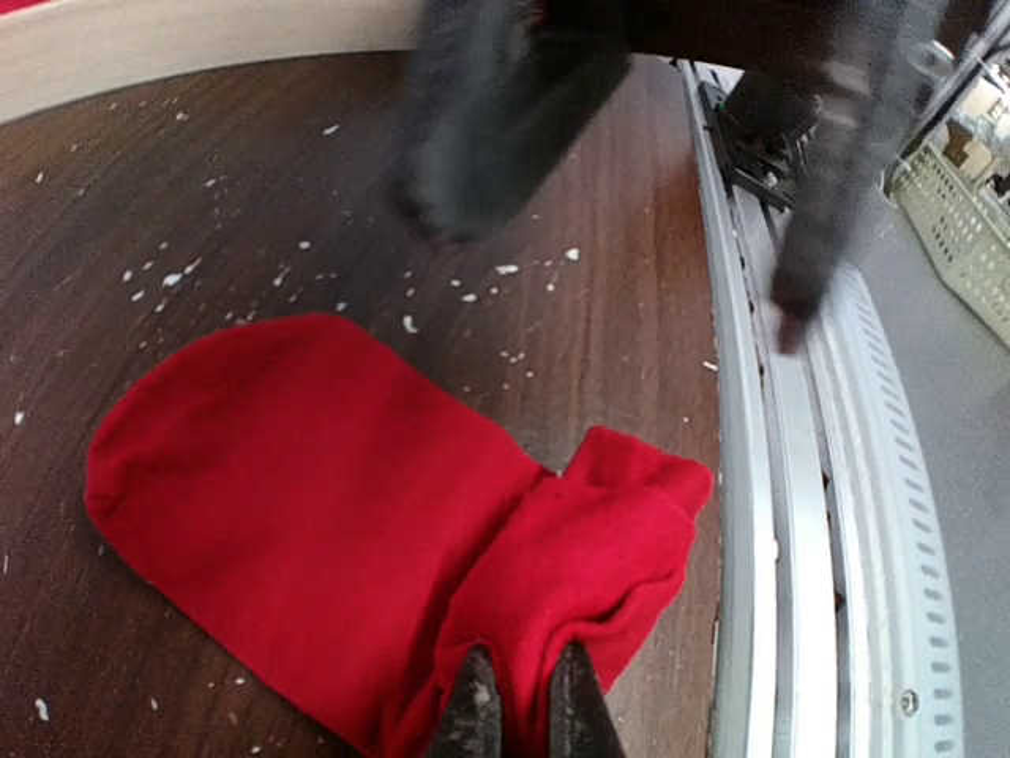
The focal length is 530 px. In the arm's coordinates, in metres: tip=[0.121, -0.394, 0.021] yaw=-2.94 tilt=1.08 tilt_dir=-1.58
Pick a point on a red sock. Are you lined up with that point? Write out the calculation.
Red sock: at (352, 529)
Spot straight below the gripper: (493, 672)
Offset right in the image ~ -0.035 m
Offset up in the image ~ 0.027 m
Image right, in the arm's axes = (cos(yaw), sin(yaw)) = (cos(-2.94), sin(-2.94)) = (-0.980, -0.200)
Image up, in the arm's axes = (-sin(yaw), cos(yaw)) = (0.200, -0.980)
Move = offset right * image right + offset up * image up = -0.035 * (-0.980, -0.200) + 0.027 * (0.200, -0.980) = (0.040, -0.019) m
Target = tip + move = (0.121, -0.394) + (0.040, -0.019) = (0.161, -0.413) m
Length of the move = sqrt(0.040**2 + (-0.019)**2) = 0.044 m
Lined up (within 0.02 m)? 0.044 >= 0.02, so no
